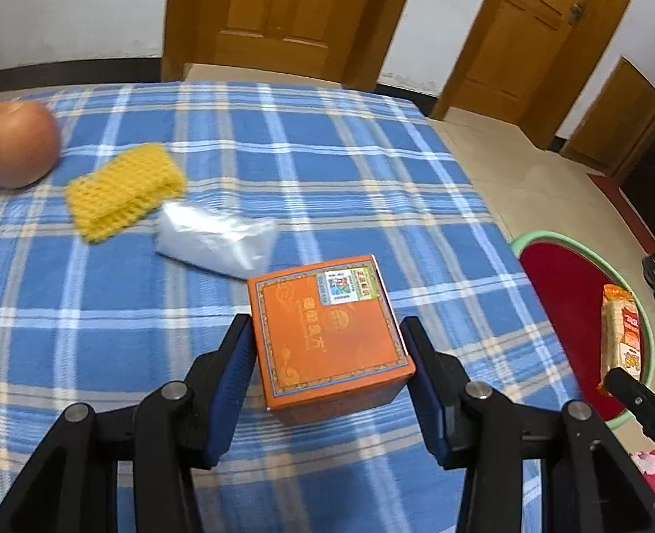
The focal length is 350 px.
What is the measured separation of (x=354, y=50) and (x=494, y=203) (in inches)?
38.11

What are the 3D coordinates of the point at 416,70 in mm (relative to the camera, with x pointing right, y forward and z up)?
(420, 1423, 911)

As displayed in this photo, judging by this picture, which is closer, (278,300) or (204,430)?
(204,430)

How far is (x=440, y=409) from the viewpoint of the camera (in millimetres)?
75

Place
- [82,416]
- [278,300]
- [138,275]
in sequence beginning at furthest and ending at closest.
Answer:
[138,275], [278,300], [82,416]

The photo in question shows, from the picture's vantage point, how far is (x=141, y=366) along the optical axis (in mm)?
157

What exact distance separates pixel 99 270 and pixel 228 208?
0.096 metres

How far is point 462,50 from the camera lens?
1.348m

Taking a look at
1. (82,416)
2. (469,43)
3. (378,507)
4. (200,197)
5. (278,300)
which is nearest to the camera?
(82,416)

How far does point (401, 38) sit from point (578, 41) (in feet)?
4.191

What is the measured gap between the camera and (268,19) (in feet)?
4.330

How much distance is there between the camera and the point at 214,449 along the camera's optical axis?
68 mm

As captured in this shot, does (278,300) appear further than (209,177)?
No

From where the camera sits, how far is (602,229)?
155.6 cm

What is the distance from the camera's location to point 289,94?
0.342 m

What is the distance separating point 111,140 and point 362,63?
1.455 meters

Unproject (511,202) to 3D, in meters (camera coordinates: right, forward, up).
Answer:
(0.822, 1.398, 0.270)

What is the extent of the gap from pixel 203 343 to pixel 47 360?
9.3 centimetres

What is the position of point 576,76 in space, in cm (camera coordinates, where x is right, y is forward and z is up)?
(153.7, 151.3, 112.1)

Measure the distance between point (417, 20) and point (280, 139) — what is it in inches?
54.54

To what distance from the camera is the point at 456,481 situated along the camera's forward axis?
0.520ft

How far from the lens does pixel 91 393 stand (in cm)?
14.0

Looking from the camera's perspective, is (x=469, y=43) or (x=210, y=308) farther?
(x=469, y=43)
